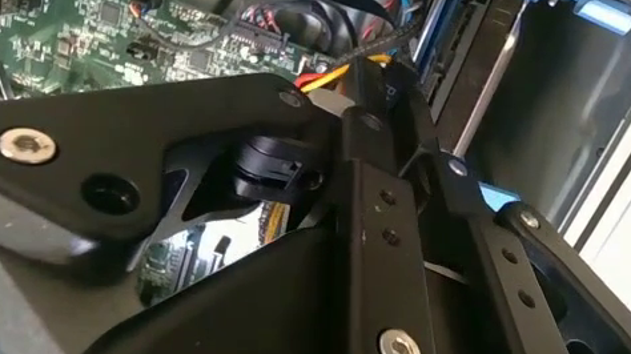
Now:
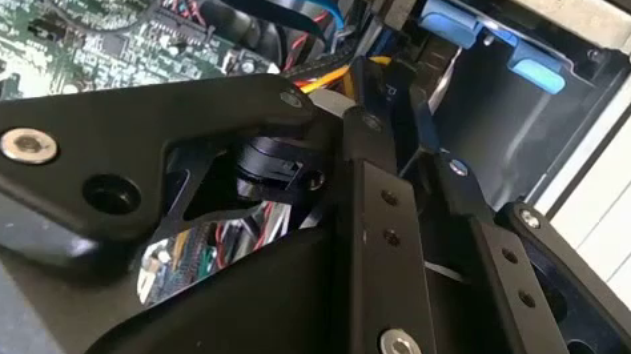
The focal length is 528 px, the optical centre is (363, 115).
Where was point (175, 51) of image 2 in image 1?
[254, 60]
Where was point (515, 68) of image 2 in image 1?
[581, 12]
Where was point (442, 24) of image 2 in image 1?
out of view
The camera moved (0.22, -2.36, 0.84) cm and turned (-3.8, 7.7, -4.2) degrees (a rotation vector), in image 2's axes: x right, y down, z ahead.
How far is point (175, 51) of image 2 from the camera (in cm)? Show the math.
Match in image 1: (254, 60)
Lens distortion: small
Corrected for the turn = (254, 60) rotated by (3.8, -7.7, 4.2) degrees = (182, 11)
Parallax in y = 11 − 51 = -40 px
Pixels from centre = 11 − 115 = -104 px
Depth = (focal length × move down − pixels from centre × move ahead) ÷ parallax = (528 × (-2.36) − (-104) × 0.84) ÷ (-40) = (-1246.08 − (-87.36)) ÷ (-40) = -1158.72 ÷ (-40) = 29.0 cm
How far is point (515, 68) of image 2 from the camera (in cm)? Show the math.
Match in image 1: (581, 12)
Lens distortion: small
Corrected for the turn = (581, 12) rotated by (3.8, -7.7, 4.2) degrees = (512, -6)
Parallax in y = -6 − 68 = -74 px
Pixels from centre = -6 − 115 = -121 px
Depth = (focal length × move down − pixels from centre × move ahead) ÷ parallax = (528 × (-2.36) − (-121) × 0.84) ÷ (-74) = (-1246.08 − (-101.64)) ÷ (-74) = -1144.44 ÷ (-74) = 15.5 cm
